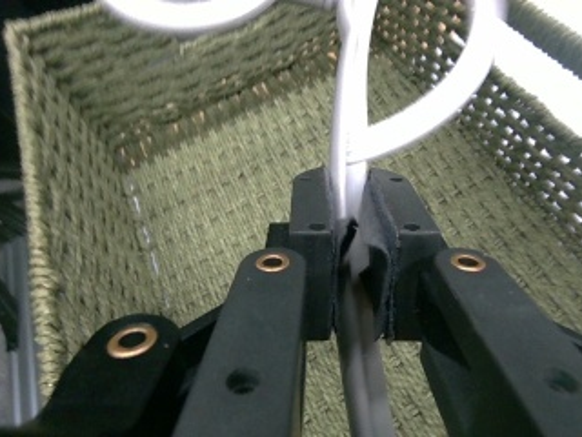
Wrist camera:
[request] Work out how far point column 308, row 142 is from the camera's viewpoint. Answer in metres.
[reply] 0.315
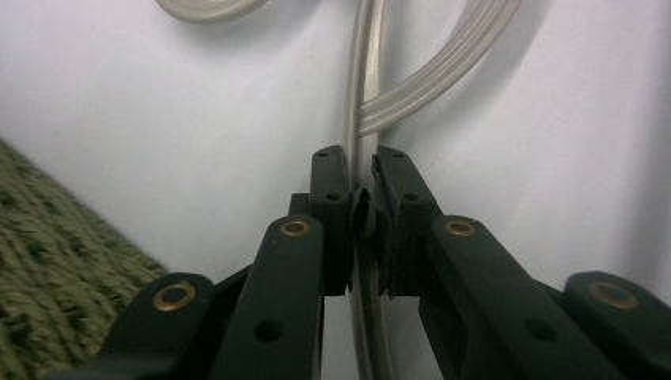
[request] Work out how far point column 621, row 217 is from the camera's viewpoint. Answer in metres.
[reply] 0.096
